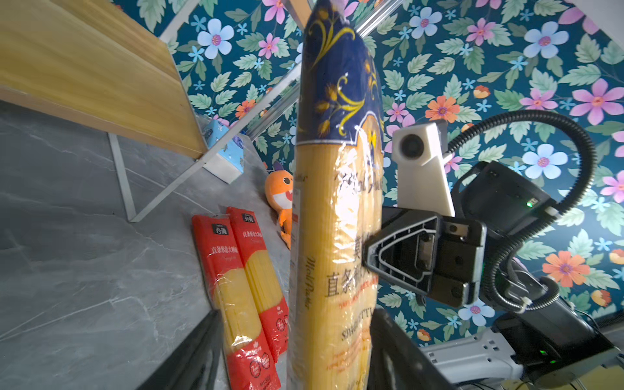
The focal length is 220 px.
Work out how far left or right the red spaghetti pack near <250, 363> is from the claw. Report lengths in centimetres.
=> The side-to-side move that centers the gripper on the red spaghetti pack near <250, 363> is 6.8 cm left.
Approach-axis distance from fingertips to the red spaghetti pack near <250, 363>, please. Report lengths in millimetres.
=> Looking down the gripper's axis, the fingertips are behind the red spaghetti pack near <250, 363> by 121 mm.
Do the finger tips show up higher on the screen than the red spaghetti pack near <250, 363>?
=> Yes.
